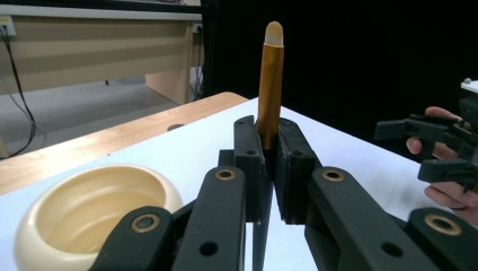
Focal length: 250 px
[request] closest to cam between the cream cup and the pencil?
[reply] the pencil
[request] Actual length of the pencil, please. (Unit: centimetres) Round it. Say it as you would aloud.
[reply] five centimetres
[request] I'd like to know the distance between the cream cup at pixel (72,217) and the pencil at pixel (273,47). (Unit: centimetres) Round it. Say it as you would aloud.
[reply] nineteen centimetres
